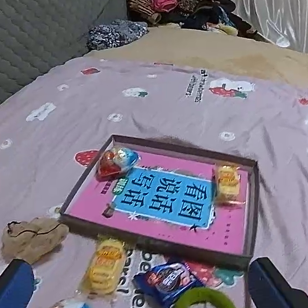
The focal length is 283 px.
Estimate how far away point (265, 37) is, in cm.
192.8
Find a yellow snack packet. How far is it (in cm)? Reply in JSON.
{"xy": [105, 264], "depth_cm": 36.4}
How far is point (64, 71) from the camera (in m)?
0.909
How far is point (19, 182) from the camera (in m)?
0.516
